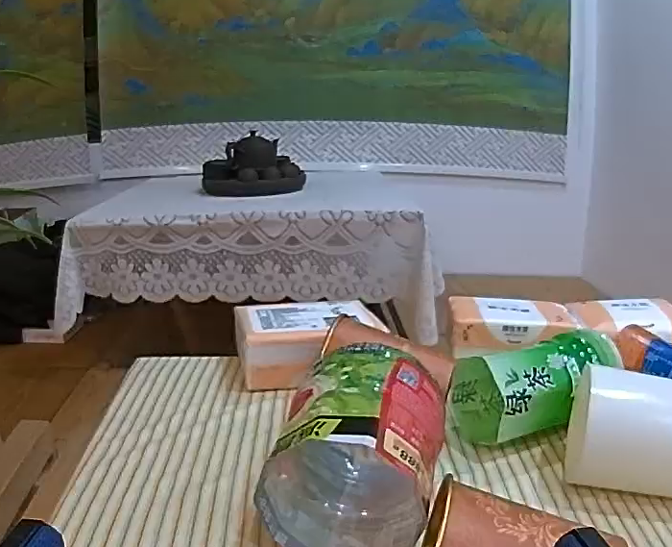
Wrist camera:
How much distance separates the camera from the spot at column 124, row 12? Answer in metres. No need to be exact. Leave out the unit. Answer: 1.6
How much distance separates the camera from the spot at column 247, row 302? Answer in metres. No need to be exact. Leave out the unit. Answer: 1.1
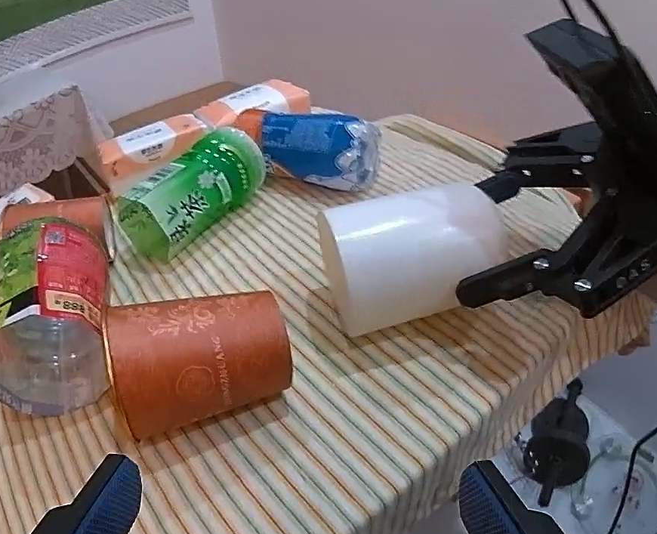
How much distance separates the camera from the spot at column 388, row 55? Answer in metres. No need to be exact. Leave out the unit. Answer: 1.1
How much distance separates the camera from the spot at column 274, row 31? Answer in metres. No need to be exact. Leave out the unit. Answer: 1.4
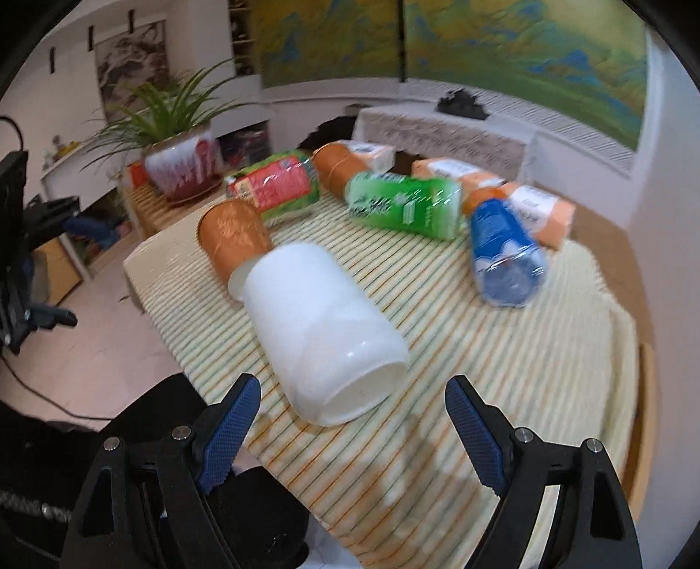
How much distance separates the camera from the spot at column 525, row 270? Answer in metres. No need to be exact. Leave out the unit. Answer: 0.2
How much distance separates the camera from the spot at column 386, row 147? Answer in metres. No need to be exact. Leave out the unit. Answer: 0.4
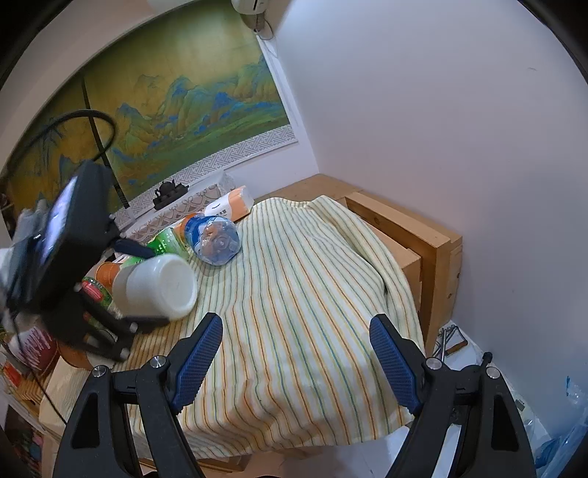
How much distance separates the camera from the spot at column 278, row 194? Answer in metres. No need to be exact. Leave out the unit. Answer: 1.7
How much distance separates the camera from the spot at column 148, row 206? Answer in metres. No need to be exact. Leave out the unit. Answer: 1.5
